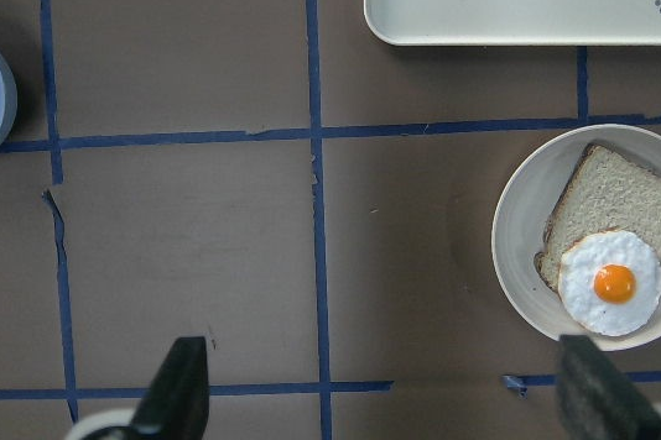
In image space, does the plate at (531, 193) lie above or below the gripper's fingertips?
above
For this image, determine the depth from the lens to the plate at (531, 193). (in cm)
51.2 cm
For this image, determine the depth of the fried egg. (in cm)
48.7 cm
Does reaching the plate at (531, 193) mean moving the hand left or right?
right
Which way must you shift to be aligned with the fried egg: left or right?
right
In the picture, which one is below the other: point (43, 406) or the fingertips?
point (43, 406)
